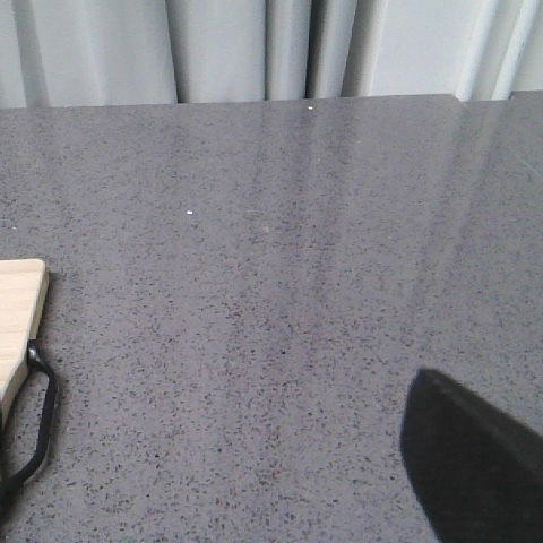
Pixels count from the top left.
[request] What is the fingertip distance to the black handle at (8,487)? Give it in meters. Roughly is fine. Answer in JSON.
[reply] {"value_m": 0.21}
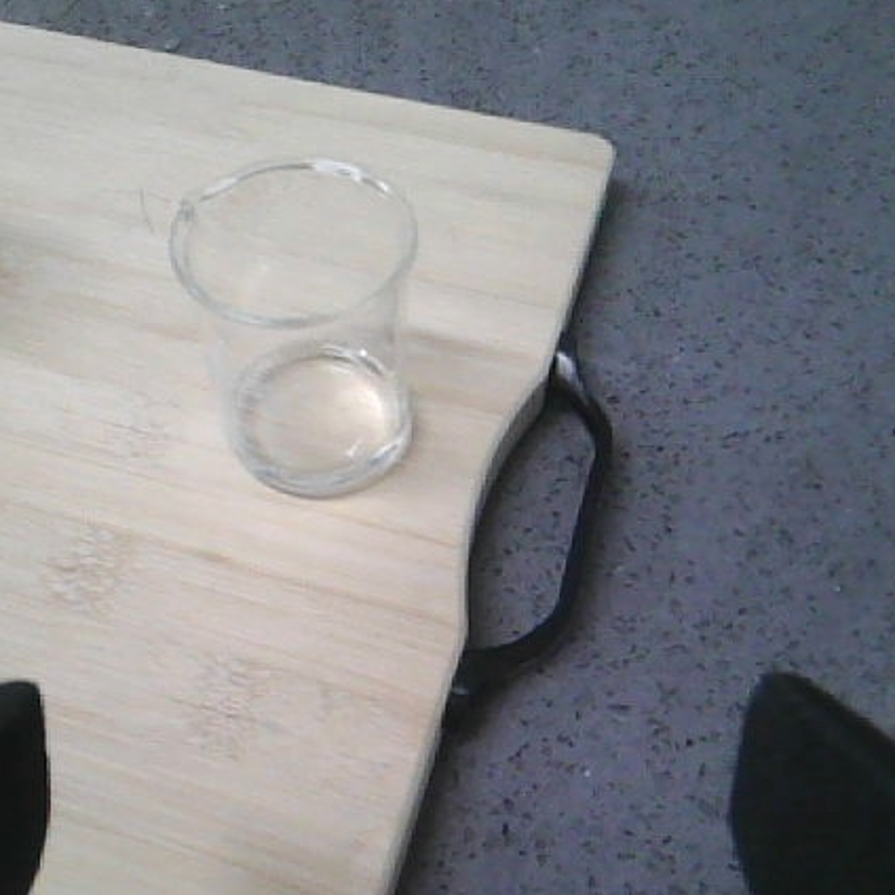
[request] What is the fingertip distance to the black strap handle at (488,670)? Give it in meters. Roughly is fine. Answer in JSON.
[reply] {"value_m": 0.10}
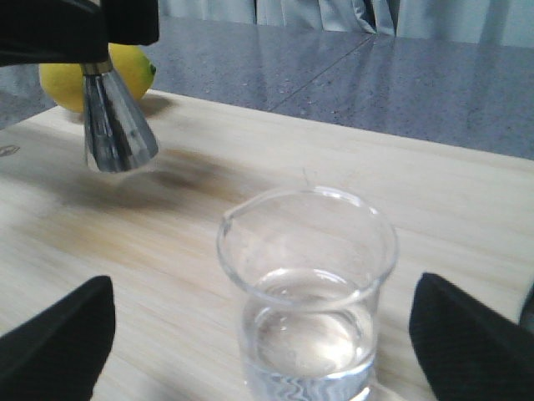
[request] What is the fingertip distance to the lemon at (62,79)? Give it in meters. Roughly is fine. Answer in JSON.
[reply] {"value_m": 0.27}
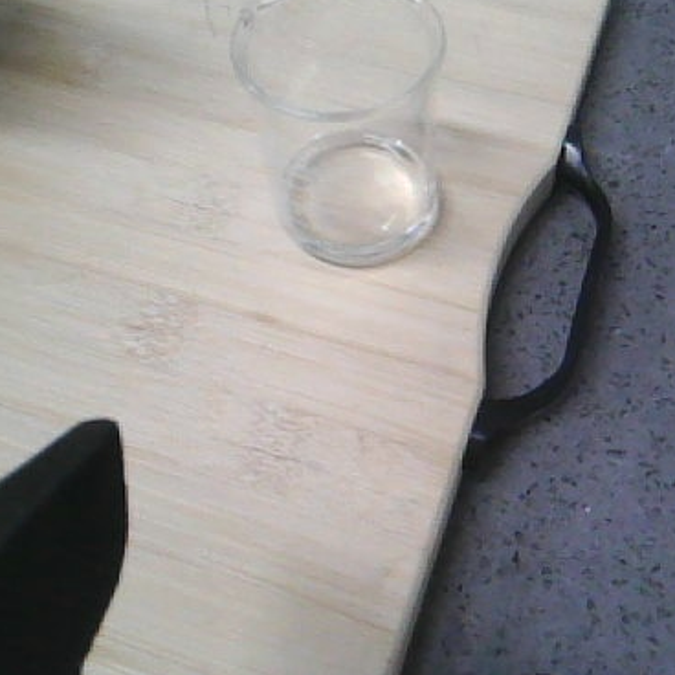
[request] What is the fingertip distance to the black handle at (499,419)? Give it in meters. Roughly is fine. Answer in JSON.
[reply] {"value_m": 0.10}
